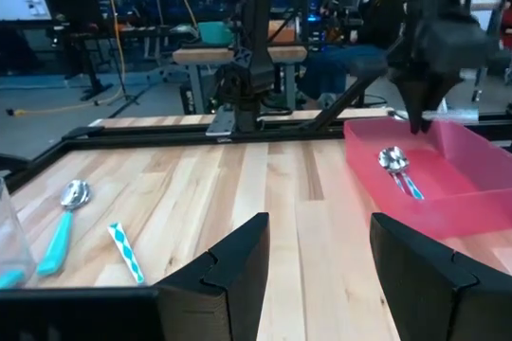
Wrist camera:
the red tray at (x=496, y=206) distance from fingertips - 0.335m
the teal-striped handle at (x=54, y=259) vertical offset from gripper line, gripper frame - 0.149m down
side shift to align with the teal-striped handle at (x=54, y=259) - 0.275m to the left
camera range to the teal-striped handle at (x=54, y=259) - 0.337m
